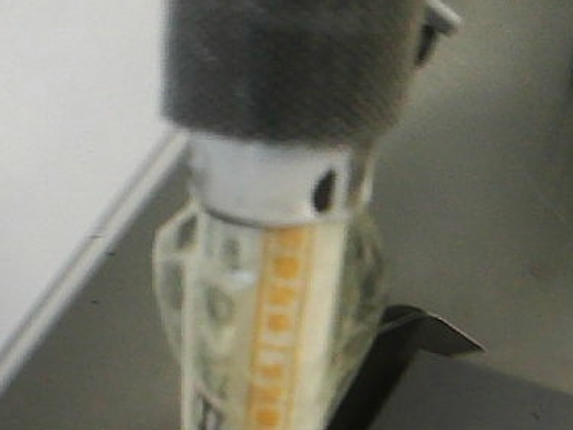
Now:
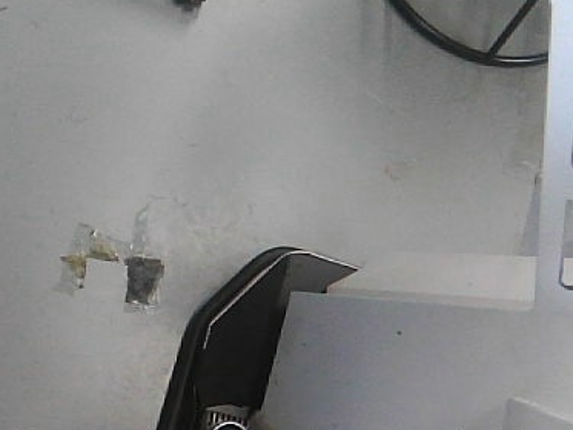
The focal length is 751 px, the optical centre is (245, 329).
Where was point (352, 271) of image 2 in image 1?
[477, 348]
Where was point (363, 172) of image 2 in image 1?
[510, 263]
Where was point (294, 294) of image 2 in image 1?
[421, 351]
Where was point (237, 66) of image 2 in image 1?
[424, 129]
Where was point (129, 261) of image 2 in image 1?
hidden
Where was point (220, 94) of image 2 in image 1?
[400, 149]
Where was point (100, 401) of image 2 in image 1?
hidden
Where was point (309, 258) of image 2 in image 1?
[441, 325]
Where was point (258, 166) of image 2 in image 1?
[414, 225]
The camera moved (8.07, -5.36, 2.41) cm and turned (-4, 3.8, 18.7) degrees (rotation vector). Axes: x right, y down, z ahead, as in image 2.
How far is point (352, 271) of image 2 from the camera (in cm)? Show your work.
Same point in image 1: (477, 348)
Lens distortion: small
Corrected for the turn = (477, 348) rotated by (4, -3.8, -18.7) degrees = (411, 230)
Parallax in x = 411 − 352 = 59 px
Pixels from centre = 411 − 245 = 166 px
Depth = (focal length × move right − pixels from centre × move ahead) ÷ parallax = (751 × 8.07 − 166 × 2.41) ÷ 59 = (6060.57 − 400.06) ÷ 59 = 5660.51 ÷ 59 = 95.9 cm
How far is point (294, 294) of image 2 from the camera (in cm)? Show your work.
Same point in image 1: (421, 351)
Lens distortion: small
Corrected for the turn = (421, 351) rotated by (4, -3.8, -18.7) degrees = (360, 250)
Parallax in x = 360 − 294 = 66 px
Pixels from centre = 360 − 245 = 115 px
Depth = (focal length × move right − pixels from centre × move ahead) ÷ parallax = (751 × 8.07 − 115 × 2.41) ÷ 66 = (6060.57 − 277.15) ÷ 66 = 5783.42 ÷ 66 = 87.6 cm
